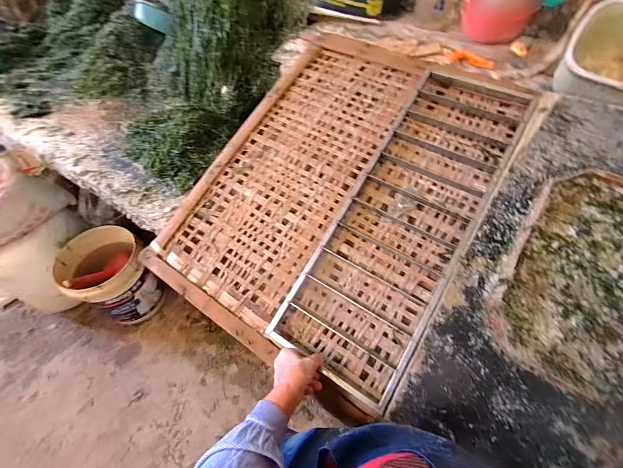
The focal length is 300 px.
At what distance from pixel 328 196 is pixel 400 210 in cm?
16.0

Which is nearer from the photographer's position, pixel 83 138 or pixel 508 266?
pixel 508 266

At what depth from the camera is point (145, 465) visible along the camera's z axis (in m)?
1.11

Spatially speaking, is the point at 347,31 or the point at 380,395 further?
the point at 347,31

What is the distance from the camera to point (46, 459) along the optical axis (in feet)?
3.68

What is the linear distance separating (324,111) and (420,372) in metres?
0.63

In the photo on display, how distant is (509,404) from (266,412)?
1.233 feet

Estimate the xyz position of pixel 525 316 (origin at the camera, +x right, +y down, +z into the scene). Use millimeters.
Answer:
(354, 136, 502)

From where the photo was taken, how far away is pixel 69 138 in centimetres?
106.8

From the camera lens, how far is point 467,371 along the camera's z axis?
1.640ft

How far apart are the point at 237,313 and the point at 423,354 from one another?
367mm

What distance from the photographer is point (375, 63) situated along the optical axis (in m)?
0.82

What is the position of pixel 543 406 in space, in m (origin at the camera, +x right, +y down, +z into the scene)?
(0.357, 0.264, 0.467)

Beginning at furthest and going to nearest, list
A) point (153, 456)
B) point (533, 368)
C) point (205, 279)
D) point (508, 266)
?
1. point (153, 456)
2. point (205, 279)
3. point (508, 266)
4. point (533, 368)

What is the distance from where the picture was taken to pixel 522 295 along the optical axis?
516mm

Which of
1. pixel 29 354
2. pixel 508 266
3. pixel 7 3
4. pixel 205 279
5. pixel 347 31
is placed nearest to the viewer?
pixel 508 266

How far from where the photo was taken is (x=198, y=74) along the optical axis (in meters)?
1.08

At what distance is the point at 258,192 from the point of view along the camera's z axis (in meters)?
0.72

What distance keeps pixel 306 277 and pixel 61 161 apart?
3.080 ft

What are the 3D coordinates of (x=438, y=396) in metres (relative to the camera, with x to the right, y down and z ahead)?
(0.207, 0.264, 0.496)

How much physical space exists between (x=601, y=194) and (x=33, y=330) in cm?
208.1

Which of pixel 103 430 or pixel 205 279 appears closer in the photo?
pixel 205 279

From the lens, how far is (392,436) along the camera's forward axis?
0.37 meters
